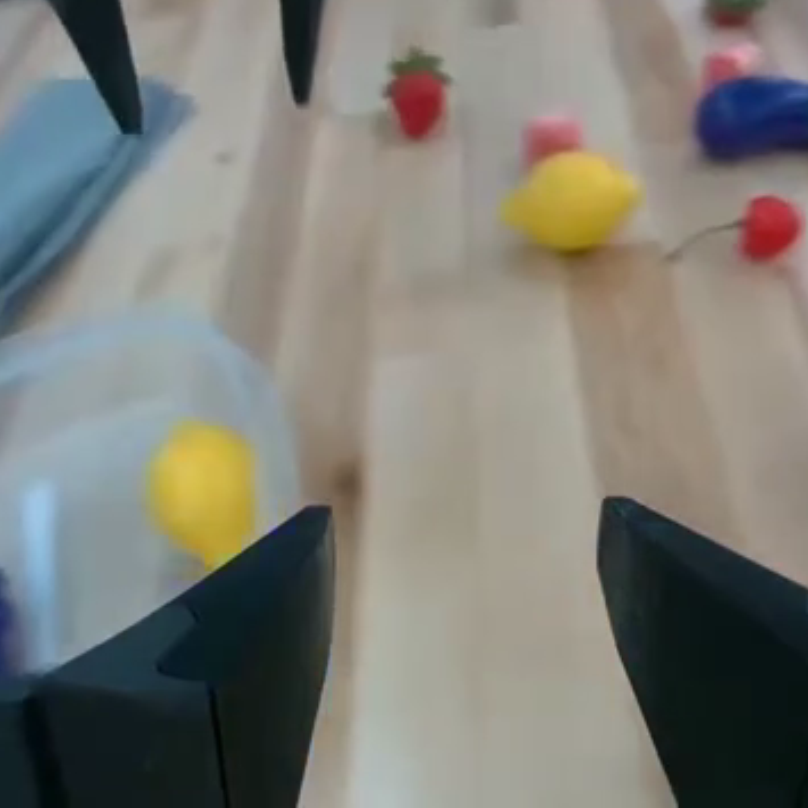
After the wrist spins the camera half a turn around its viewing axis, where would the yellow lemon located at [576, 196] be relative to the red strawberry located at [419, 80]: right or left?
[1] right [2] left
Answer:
2
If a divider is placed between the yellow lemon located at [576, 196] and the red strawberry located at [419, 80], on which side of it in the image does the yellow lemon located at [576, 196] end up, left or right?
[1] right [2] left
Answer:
1
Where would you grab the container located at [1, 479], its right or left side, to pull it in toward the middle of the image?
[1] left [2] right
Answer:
2
